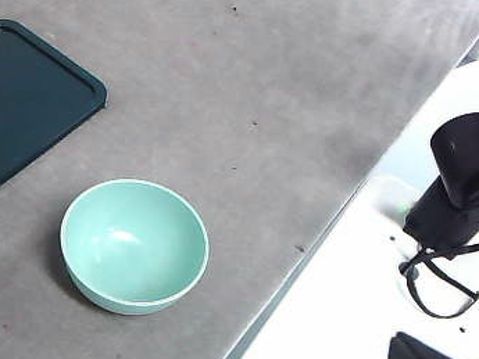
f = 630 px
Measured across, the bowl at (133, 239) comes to 12 centimeters.
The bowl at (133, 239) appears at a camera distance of 56 centimeters.
